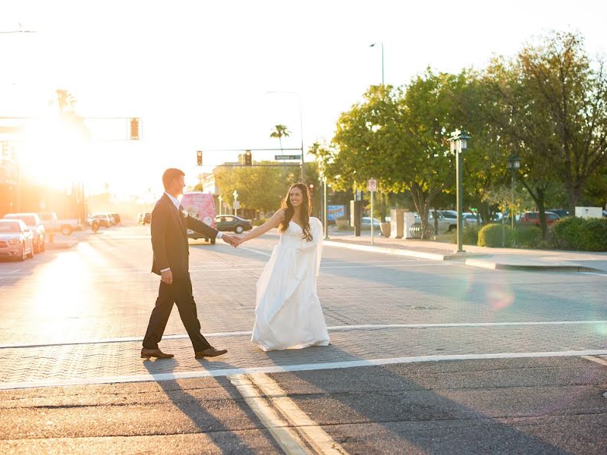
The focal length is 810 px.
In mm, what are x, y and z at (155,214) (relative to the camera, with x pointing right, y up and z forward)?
(-1460, 131, 8009)

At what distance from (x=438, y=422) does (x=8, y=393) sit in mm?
3464

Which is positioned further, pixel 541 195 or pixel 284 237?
pixel 541 195

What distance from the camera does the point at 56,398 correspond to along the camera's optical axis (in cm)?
636

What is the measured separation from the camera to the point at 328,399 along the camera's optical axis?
20.5 feet

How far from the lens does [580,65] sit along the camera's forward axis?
3446cm

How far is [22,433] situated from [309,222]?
422cm

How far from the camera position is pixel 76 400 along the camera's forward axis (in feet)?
20.6

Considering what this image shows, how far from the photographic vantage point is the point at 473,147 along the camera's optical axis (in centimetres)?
4068

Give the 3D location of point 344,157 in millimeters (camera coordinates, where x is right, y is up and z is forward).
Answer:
(2237, 3797, 43899)

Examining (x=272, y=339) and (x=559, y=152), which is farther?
(x=559, y=152)

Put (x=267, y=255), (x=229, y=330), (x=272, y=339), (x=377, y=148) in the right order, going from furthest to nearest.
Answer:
1. (x=377, y=148)
2. (x=267, y=255)
3. (x=229, y=330)
4. (x=272, y=339)

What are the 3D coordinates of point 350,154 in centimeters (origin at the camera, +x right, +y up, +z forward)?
(254, 392, 4350)

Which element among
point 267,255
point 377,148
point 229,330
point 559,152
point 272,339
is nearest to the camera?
point 272,339

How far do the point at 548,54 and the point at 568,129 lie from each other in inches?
135

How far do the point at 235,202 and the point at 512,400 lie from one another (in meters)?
74.0

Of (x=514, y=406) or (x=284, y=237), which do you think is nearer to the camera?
(x=514, y=406)

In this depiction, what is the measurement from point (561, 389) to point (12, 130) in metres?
35.2

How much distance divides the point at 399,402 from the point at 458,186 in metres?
21.2

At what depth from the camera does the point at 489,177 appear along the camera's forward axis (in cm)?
4526

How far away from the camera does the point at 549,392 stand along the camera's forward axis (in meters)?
6.42

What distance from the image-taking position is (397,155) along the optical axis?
1641 inches

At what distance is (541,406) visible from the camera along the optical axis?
593cm
